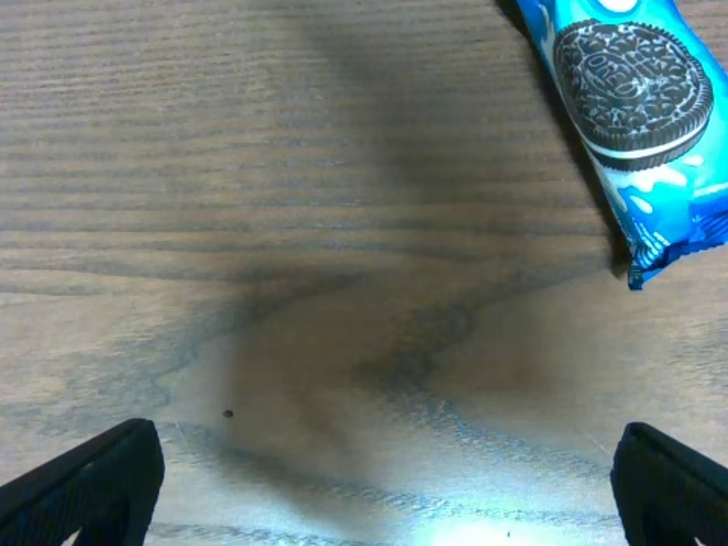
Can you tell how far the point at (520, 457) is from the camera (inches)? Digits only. 6.0
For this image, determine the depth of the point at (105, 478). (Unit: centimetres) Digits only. 8.1
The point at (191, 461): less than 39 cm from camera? yes
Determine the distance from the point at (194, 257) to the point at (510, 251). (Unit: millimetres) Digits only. 107
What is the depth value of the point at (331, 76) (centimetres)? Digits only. 17.6
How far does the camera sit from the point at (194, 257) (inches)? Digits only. 6.7
